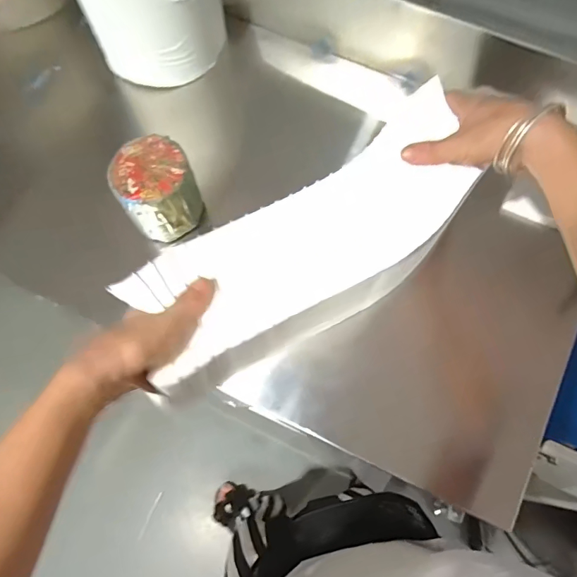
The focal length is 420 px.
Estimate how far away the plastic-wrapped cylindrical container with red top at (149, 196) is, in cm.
50.5
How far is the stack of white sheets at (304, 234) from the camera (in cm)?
41.0
